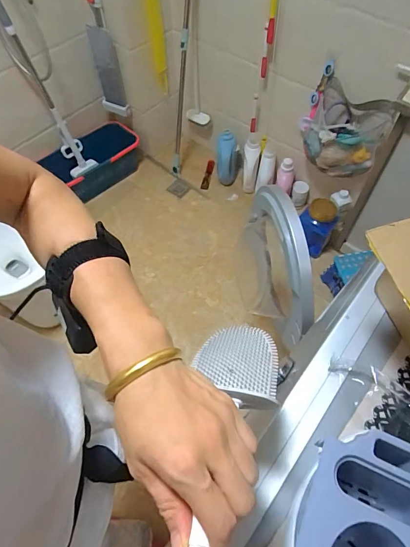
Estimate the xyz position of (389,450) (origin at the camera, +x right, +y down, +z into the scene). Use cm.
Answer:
(16.4, 15.6, 29.7)

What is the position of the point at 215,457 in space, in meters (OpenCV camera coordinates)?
(0.008, 0.119, 0.227)

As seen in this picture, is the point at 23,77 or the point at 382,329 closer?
the point at 382,329

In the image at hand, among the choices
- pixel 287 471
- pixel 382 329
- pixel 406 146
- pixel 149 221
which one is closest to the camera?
pixel 287 471

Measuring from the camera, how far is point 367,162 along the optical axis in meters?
1.356

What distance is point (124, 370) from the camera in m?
0.251

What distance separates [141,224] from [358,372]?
1477 mm

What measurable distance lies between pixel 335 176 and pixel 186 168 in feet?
2.725

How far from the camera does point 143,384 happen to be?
0.247 meters

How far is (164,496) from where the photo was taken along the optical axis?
9.06 inches

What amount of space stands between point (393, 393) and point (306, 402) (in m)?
0.106

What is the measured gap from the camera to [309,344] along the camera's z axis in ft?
1.631

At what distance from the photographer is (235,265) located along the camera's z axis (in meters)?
1.580

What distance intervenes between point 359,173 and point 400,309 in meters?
1.178

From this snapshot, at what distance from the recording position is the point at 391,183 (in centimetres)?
133.8

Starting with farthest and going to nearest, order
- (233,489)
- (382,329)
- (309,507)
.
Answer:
(382,329) → (309,507) → (233,489)

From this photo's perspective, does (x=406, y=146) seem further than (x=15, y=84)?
No

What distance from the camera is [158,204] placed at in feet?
5.929

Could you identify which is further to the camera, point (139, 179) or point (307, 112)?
point (139, 179)

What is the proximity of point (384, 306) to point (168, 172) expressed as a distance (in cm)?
163.0

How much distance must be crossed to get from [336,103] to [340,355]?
1.208 metres

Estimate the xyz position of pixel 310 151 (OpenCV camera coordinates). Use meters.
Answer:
(0.459, -0.523, 1.441)

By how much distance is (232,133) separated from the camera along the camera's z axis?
69.32 inches
